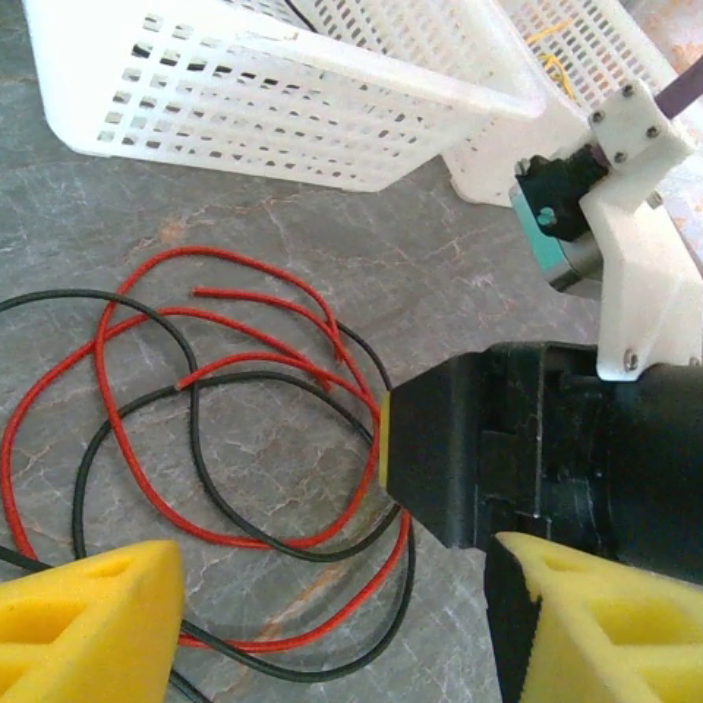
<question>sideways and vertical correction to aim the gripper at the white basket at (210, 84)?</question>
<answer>Left 0.049 m, then up 0.069 m</answer>
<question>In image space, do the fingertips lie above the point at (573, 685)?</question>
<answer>Yes</answer>
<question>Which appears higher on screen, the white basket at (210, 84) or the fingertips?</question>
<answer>The white basket at (210, 84)</answer>
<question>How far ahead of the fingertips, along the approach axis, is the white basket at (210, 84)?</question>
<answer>0.179 m</answer>
